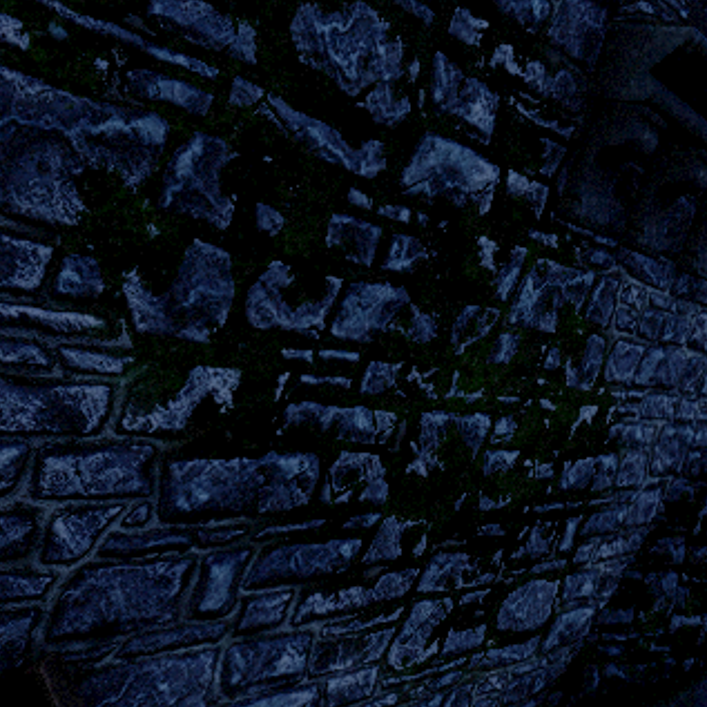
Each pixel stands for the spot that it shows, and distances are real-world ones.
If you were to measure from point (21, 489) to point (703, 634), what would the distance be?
25.7 feet

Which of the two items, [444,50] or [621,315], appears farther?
[621,315]

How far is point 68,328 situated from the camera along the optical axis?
3.11 meters

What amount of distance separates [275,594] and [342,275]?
1928 mm

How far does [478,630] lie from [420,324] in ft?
9.76

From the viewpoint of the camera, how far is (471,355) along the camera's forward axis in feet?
15.6

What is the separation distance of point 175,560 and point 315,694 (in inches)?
68.0

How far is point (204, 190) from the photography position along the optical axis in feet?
10.5

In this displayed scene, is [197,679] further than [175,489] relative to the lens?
Yes

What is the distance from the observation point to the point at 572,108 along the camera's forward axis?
4.45 m

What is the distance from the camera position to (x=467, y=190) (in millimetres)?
4159

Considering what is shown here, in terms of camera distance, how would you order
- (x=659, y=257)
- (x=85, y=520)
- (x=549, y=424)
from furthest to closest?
(x=549, y=424) > (x=659, y=257) > (x=85, y=520)

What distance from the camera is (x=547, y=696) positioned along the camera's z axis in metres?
7.25

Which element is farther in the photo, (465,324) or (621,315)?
(621,315)

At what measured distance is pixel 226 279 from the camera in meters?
3.45

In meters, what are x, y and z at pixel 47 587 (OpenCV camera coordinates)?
(-1.34, 1.01, 3.54)

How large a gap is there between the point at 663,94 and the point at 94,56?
332 cm

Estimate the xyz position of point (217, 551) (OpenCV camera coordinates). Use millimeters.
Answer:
(-688, 1012, 4062)

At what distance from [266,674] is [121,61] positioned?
3589 mm

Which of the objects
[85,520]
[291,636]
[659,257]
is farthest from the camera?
[659,257]

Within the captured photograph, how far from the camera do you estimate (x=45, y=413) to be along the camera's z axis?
10.5 feet

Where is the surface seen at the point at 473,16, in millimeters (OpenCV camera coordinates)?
(673, -1875, 3696)

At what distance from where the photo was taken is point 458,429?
16.2ft
